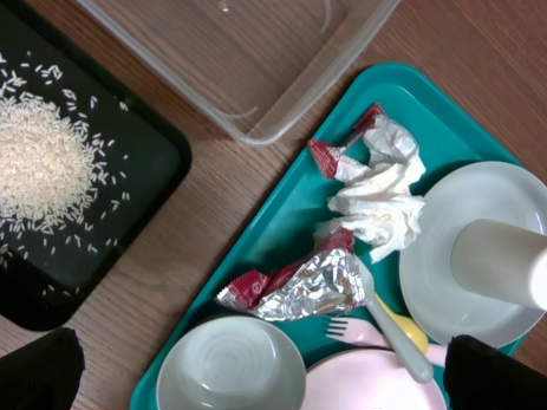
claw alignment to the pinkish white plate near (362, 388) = Right: 9.6 cm / down: 24.5 cm
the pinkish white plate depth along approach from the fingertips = 19.1 cm
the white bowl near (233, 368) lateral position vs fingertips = Left: 2.8 cm
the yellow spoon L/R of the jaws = Right
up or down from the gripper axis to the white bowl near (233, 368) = Down
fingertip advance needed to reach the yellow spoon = 20.8 cm
